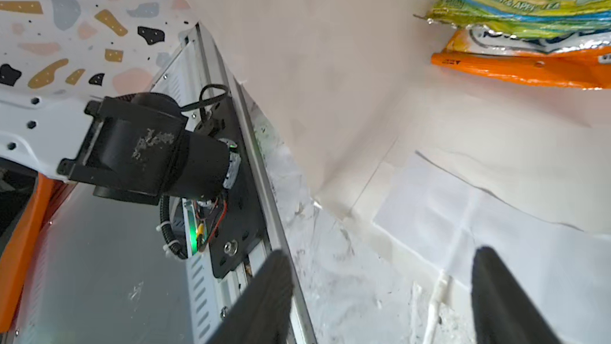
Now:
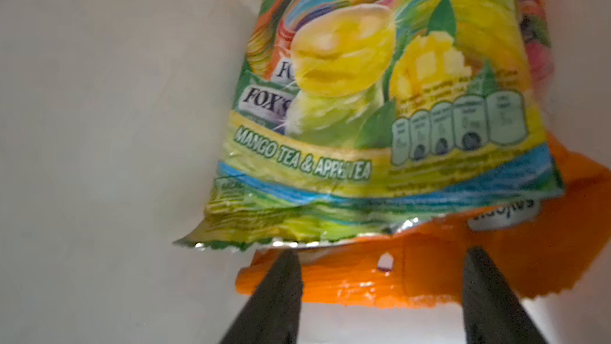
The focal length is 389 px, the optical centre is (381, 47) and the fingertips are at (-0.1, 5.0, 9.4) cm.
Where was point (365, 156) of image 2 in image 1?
[555, 1]
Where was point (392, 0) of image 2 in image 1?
out of view
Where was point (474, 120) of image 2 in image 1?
out of view
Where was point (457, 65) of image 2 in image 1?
out of view
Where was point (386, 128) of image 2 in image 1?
out of view
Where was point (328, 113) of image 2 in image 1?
out of view
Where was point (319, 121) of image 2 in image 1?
out of view
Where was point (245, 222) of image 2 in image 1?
[459, 19]
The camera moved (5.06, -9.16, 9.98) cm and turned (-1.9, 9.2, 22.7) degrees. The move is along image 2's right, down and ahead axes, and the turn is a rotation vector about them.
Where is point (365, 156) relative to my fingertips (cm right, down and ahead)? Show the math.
Match in image 1: (555, 1)
Lens distortion: small
Corrected for the turn = (555, 1) rotated by (1.9, -9.2, -22.7) degrees = (455, -58)
Shift in y = -58 - 156 = -214 px
Pixels from centre = -58 - 47 = -105 px
Depth = (focal length * move down - pixels from centre * move ahead) / shift = (389 * (-9.16) - (-105) * 9.98) / (-214) = (-3563.24 - (-1047.9)) / (-214) = -2515.34 / (-214) = 11.8 cm
Right of the camera ~ -0.5 cm
Down from the camera ~ 3.1 cm
From the fingertips = (right, down, depth) - fingertips = (-0.5, 3.1, 11.8) - (-0.1, 5.0, 9.4) = (-0.4, -1.9, 2.4) cm
If I closed now, would that point be between the fingertips? no
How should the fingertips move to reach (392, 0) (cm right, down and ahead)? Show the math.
Match in image 1: out of view, so can't triangulate
Depth by eye ~ 13.9 cm
Right of the camera = (x - centre x) * depth / focal length = (392 - 381) * 13.9 / 389 = 0.4 cm
Down from the camera = (y - centre y) * depth / focal length = (0 - 47) * 13.9 / 389 = -1.7 cm
From the fingertips = (right, down, depth) - fingertips = (0.4, -1.7, 13.9) - (-0.1, 5.0, 9.4) = (0.5, -6.7, 4.5) cm
If I closed now, would that point be between the fingertips? no
